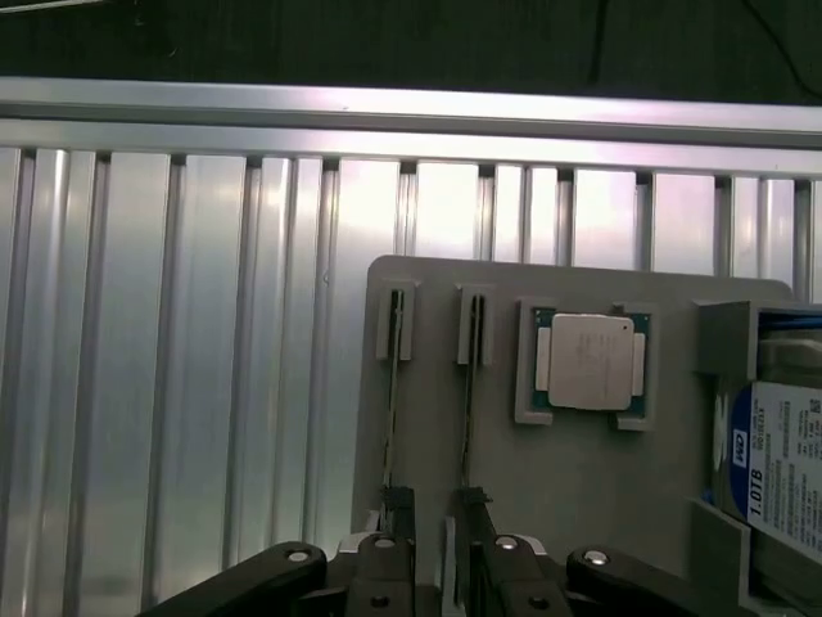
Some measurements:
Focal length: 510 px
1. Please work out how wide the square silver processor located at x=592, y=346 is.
1.5 inches
